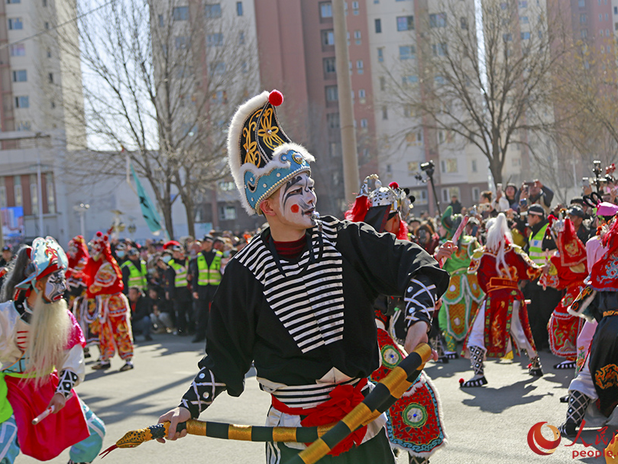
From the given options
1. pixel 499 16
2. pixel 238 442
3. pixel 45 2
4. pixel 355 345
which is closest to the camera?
pixel 355 345

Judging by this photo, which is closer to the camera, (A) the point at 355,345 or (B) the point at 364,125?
(A) the point at 355,345

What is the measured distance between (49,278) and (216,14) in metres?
22.3

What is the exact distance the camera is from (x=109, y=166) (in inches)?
926

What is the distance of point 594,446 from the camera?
5211mm

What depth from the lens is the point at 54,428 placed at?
4.48 m

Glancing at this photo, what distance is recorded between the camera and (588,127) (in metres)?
23.4

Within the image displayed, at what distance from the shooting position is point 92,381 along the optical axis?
9681mm

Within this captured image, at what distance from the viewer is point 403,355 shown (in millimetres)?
4278

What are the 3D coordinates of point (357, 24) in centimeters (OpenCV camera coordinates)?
(386, -1667, 5275)

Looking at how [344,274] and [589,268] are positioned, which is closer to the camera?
[344,274]

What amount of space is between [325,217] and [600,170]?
32.3ft

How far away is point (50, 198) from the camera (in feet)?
170

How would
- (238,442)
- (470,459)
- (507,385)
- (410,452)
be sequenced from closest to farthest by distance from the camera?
1. (410,452)
2. (470,459)
3. (238,442)
4. (507,385)

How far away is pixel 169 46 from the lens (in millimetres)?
22233

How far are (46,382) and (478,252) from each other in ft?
17.6

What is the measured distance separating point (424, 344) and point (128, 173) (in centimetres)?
1652

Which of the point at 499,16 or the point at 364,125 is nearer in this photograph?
the point at 499,16

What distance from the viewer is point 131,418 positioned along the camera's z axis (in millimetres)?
7049

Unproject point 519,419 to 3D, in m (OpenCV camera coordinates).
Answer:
(1.95, 1.74, 6.12)

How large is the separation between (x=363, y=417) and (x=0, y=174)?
2165 inches

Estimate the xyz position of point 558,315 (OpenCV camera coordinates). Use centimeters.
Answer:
(308, 103, 814)

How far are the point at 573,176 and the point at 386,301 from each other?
5207 cm
